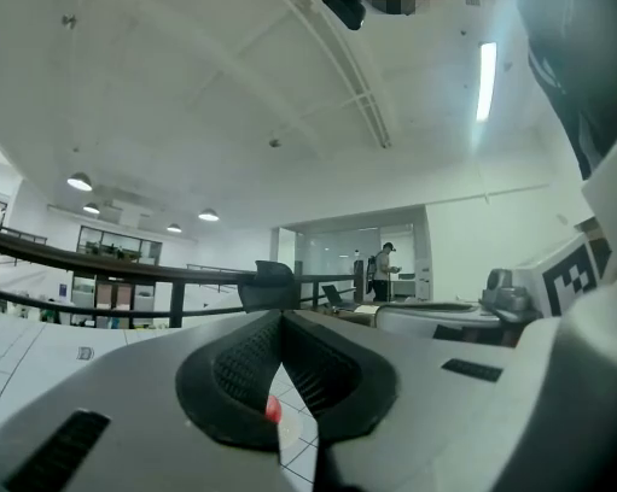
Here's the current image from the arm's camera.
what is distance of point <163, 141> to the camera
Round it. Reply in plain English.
Somewhere near 2.6 m.
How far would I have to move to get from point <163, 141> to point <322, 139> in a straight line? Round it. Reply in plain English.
Roughly 3.3 m.
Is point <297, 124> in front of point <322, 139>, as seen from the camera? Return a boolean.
true
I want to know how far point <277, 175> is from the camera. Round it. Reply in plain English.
About 4.2 m.
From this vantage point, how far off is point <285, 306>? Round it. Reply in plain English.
Close to 1.2 m.
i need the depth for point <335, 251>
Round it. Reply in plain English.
About 5.2 m from the camera.
